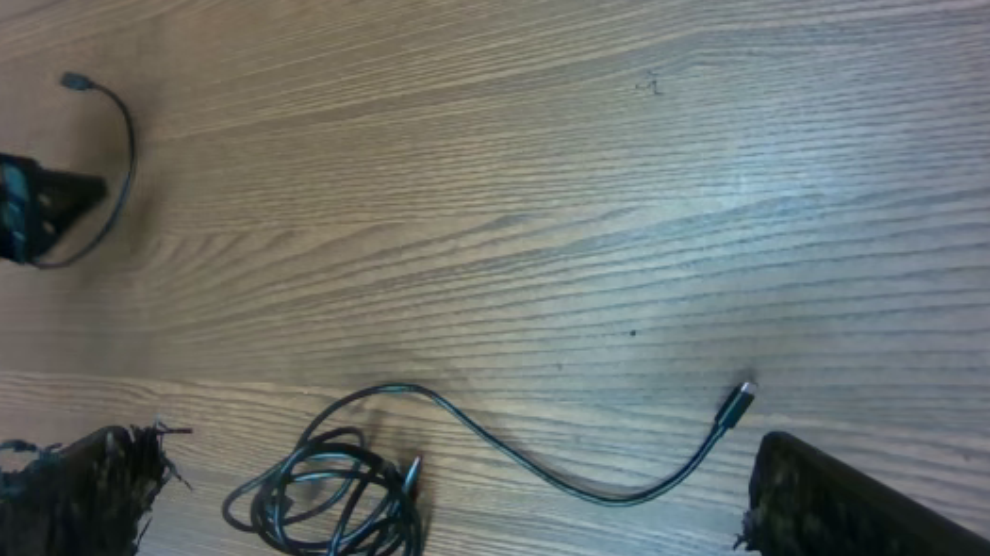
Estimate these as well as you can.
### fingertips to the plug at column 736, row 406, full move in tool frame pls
Right: 0.153m; down: 0.154m; forward: 0.196m

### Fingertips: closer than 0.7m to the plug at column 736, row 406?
Yep

